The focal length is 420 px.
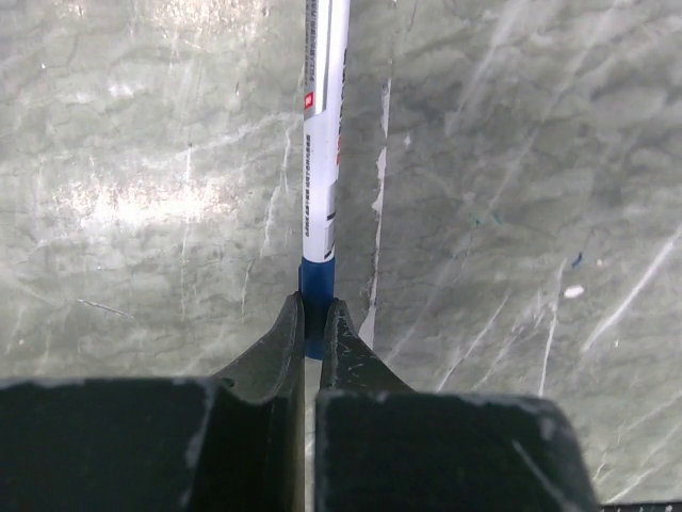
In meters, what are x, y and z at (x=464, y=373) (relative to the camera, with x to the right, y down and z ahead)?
(0.056, 0.051, 0.186)

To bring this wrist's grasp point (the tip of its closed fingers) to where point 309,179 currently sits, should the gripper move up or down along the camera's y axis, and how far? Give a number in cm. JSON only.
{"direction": "up", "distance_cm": 4.0}

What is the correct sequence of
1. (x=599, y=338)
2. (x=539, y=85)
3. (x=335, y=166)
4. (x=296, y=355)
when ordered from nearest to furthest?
(x=296, y=355) < (x=335, y=166) < (x=539, y=85) < (x=599, y=338)

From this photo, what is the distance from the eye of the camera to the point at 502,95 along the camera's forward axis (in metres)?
0.140

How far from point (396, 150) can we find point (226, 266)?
0.075m

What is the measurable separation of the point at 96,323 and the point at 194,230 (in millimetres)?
57

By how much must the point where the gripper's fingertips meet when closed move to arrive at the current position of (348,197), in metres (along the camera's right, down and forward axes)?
(0.009, -0.039, 0.001)

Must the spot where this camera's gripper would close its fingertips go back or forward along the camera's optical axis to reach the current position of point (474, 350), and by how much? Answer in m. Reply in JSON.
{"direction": "forward", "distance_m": 0.032}

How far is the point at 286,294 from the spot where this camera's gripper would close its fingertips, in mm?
21

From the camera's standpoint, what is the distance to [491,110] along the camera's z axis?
0.465 feet

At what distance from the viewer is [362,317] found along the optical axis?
0.558ft

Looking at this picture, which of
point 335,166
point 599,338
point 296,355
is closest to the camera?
point 296,355

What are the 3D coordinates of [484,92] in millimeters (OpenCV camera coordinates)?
(49, -56, 139)

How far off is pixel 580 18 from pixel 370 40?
68 mm

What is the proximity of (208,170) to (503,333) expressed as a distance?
136mm

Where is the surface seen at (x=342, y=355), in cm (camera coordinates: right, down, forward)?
(0.1, 2.2, 9.4)

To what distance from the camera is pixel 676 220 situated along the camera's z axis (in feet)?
0.537

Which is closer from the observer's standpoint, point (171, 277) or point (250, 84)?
point (250, 84)

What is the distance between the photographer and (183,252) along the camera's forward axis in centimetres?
15.3

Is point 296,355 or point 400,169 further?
point 400,169

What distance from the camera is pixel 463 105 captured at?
0.140 metres

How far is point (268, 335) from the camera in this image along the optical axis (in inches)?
4.19

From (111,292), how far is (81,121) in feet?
0.205

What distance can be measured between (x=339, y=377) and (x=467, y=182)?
0.098 meters

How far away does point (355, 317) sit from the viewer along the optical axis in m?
0.170

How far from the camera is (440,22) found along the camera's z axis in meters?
0.130

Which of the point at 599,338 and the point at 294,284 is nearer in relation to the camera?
the point at 294,284
